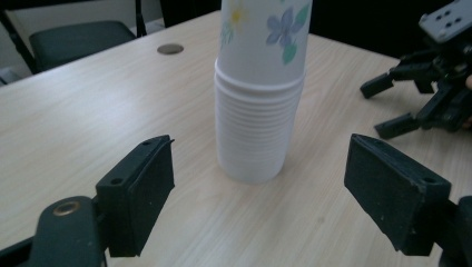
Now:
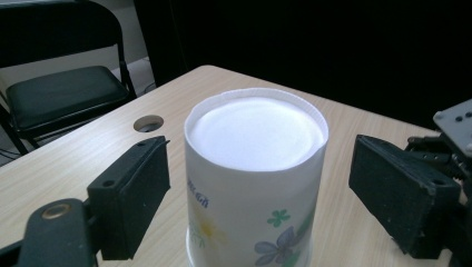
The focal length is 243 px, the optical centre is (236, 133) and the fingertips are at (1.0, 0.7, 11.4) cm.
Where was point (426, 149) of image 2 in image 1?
[413, 61]
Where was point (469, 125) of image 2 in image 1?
[445, 20]
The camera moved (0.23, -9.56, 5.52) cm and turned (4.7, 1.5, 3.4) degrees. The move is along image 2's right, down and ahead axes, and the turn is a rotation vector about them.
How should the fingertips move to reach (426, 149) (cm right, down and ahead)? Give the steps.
Same point in image 1: (413, 61)
Lens distortion: small
With the camera's turn undone = (413, 61) rotated by (-4.7, -1.5, -3.4) degrees = (396, 74)
Disparity in y = 74 − 149 = -75 px
Pixels from centre = 74 − 133 = -59 px
Depth = (focal length × move down − pixels from centre × move ahead) / disparity = (243 × (-9.56) − (-59) × 5.52) / (-75) = (-2323.08 − (-325.68)) / (-75) = -1997.4 / (-75) = 26.6 cm
Right of the camera ≈ 21.2 cm
Down from the camera ≈ 1.8 cm
From the fingertips = (right, down, depth) − fingertips = (21.2, 1.8, 26.6) − (1.0, 0.7, 11.4) = (20.2, 1.1, 15.2) cm
Would the fingertips close on that exact spot? no
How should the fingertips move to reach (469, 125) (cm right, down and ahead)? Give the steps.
Same point in image 1: (445, 20)
Lens distortion: small
With the camera's turn undone = (445, 20) rotated by (-4.7, -1.5, -3.4) degrees = (421, 34)
Disparity in y = 34 − 125 = -91 px
Pixels from centre = 34 − 133 = -99 px
Depth = (focal length × move down − pixels from centre × move ahead) / disparity = (243 × (-9.56) − (-99) × 5.52) / (-91) = (-2323.08 − (-546.48)) / (-91) = -1776.6 / (-91) = 19.5 cm
Right of the camera ≈ 18.9 cm
Down from the camera ≈ -0.7 cm
From the fingertips = (right, down, depth) − fingertips = (18.9, -0.7, 19.5) − (1.0, 0.7, 11.4) = (17.9, -1.4, 8.1) cm
Would the fingertips close on that exact spot? no
